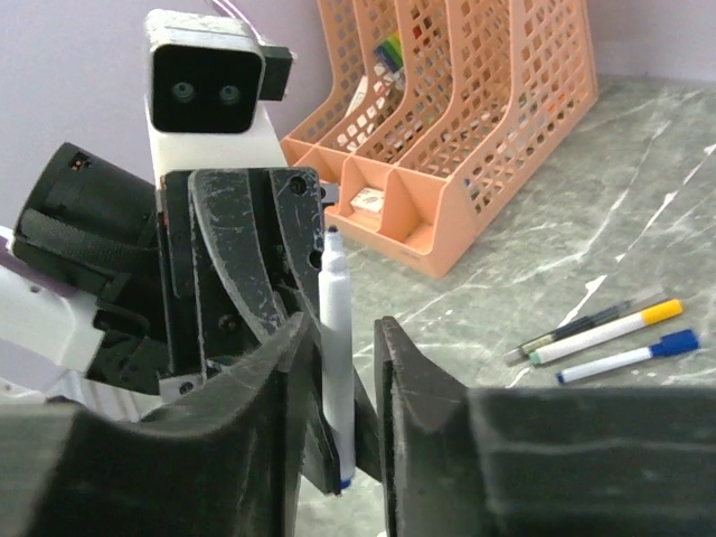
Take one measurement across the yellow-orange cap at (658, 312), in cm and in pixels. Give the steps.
True size: about 3.0 cm
Edge pixels: (644, 318), (681, 304)
Apparent size = sqrt((681 - 644)^2 + (318 - 304)^2) = 40 px
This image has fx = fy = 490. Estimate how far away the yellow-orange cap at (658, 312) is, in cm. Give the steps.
Distance = focal length * true size / apparent size = 490 * 3.0 / 40 = 36.8 cm
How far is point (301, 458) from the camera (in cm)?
13.7
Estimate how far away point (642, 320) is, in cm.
38.9
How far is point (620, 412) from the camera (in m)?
0.034
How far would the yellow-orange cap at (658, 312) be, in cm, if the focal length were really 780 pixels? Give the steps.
Distance = focal length * true size / apparent size = 780 * 3.0 / 40 = 58.5 cm
